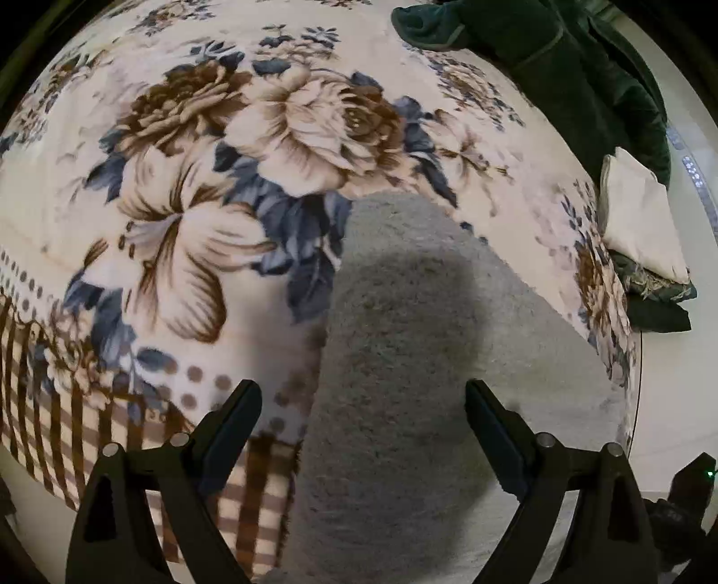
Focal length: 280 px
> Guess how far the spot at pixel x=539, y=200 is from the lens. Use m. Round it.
0.29 metres.
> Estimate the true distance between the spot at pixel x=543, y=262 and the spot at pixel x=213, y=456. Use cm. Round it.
34 centimetres.
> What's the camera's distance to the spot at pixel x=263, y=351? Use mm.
159 millimetres.
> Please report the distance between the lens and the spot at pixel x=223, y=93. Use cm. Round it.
18 centimetres.
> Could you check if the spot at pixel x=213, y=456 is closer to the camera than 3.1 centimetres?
No.
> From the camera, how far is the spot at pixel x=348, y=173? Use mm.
204 millimetres.
